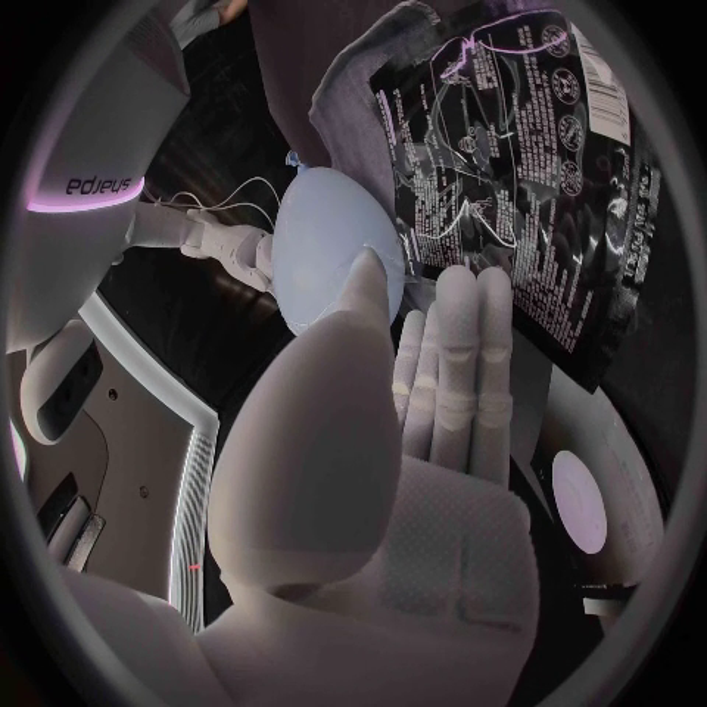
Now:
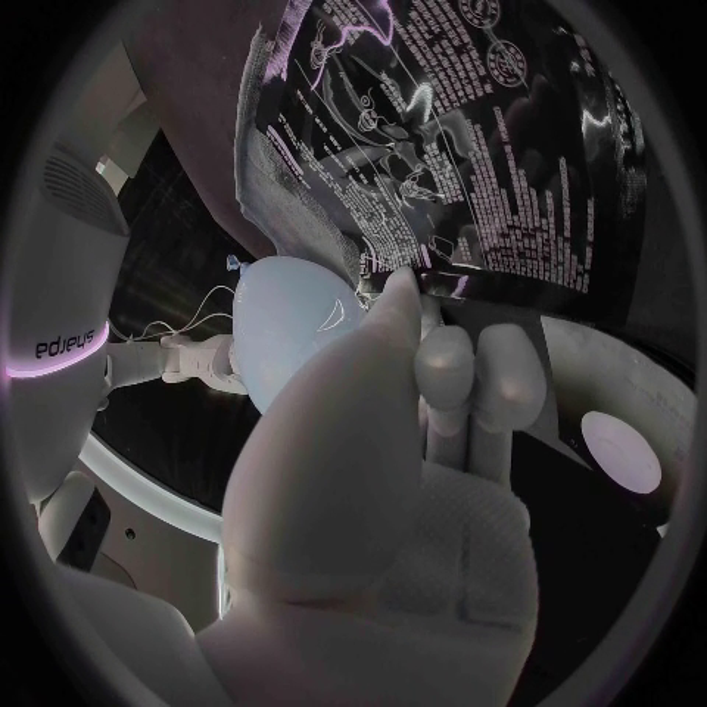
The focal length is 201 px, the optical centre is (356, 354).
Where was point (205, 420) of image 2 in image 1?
[208, 304]
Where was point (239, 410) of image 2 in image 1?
[244, 306]
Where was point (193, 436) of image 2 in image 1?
[193, 316]
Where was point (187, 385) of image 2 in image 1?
[201, 264]
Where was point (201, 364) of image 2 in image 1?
[224, 248]
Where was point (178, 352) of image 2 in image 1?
[203, 229]
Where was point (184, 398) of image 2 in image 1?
[193, 276]
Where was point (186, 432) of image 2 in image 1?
[187, 310]
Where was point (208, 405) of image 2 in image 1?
[215, 291]
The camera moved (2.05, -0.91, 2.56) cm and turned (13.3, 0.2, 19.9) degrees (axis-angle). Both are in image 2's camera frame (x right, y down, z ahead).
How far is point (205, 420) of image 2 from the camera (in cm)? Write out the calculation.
Same point in image 1: (208, 304)
Lens distortion: too large to triangulate
Estimated depth ≈ 108.8 cm
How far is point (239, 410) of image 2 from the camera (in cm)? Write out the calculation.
Same point in image 1: (244, 306)
Lens distortion: too large to triangulate
Estimated depth ≈ 120.3 cm
